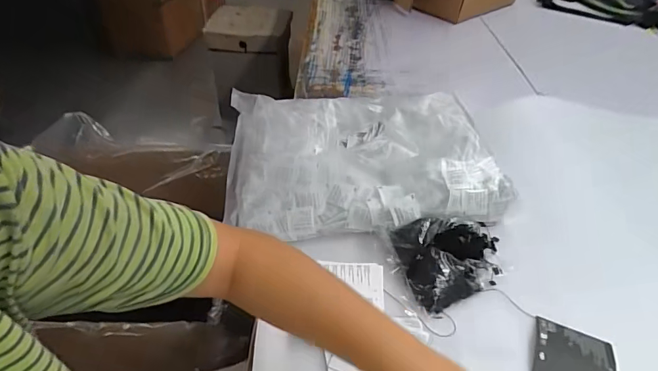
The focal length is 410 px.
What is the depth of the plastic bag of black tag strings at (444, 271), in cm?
56.9
